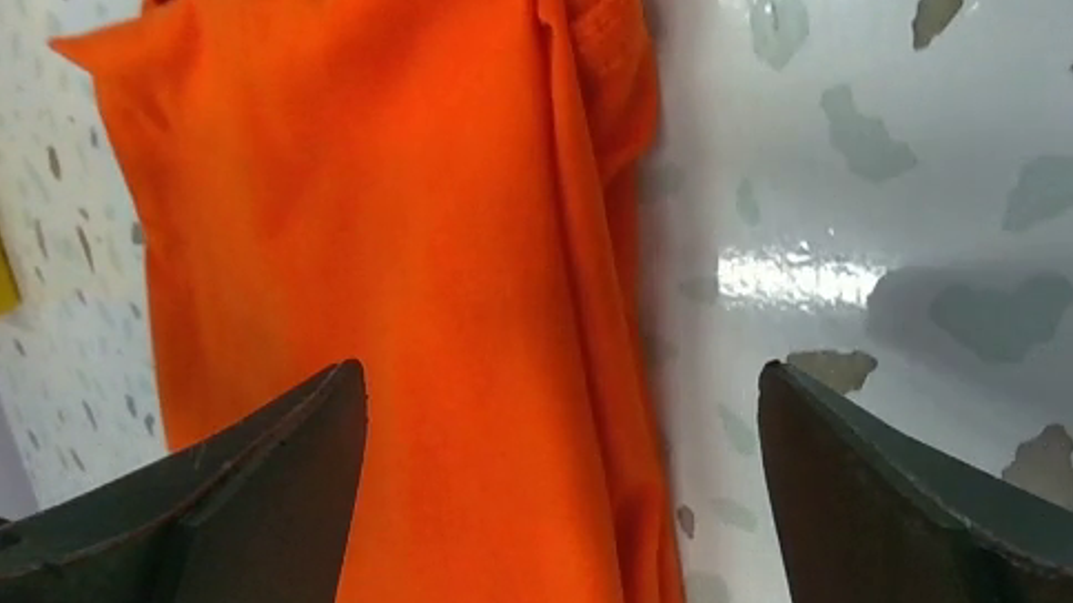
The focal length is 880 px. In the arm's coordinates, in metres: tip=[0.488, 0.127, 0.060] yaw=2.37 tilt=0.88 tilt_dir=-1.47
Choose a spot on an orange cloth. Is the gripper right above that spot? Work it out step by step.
Orange cloth: pixel (380, 145)
Going straight down, the gripper lands at: (709, 311)
Error right in the picture ≈ -0.072 m
Error up in the picture ≈ 0.029 m
Picture right, in the arm's axes = (cos(yaw), sin(yaw)) = (cos(2.37), sin(2.37)) = (-0.717, 0.697)
Picture up, in the arm's axes = (-sin(yaw), cos(yaw)) = (-0.697, -0.717)
Move = error right × picture right + error up × picture up = -0.072 × (-0.717, 0.697) + 0.029 × (-0.697, -0.717) = (0.031, -0.071) m
Goal = tip + move = (0.488, 0.127) + (0.031, -0.071) = (0.519, 0.056) m
Length of the move = √(0.031² + (-0.071)²) = 0.077 m
Lined up (within 0.02 m)? 0.077 ≥ 0.02, so no
